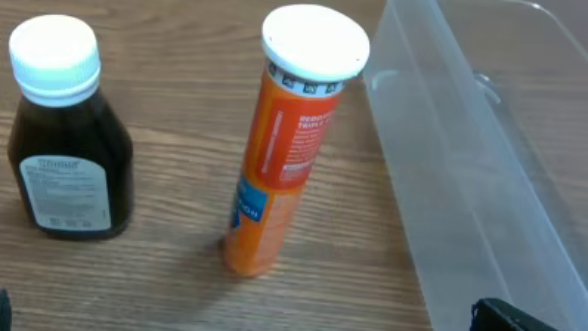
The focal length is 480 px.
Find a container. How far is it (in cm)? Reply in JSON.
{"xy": [316, 46], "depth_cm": 14.3}
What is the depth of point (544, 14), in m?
0.334
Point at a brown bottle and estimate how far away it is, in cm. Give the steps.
Pixel: (70, 142)
Edge pixels: (14, 127), (123, 127)
Size in the image = 123 - 14 = 109 px
Actual size ≈ 4.2 cm
Depth = focal length × actual size / size in the image = 480 × 4.2 / 109 = 18.5 cm
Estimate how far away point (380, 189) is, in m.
0.288
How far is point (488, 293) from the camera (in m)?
0.193
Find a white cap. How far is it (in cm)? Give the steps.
Pixel: (53, 46)
Edge pixels: (54, 15), (54, 105)
Size in the image = 105 - 15 = 90 px
Actual size ≈ 3.3 cm
Depth = focal length × actual size / size in the image = 480 × 3.3 / 90 = 17.6 cm
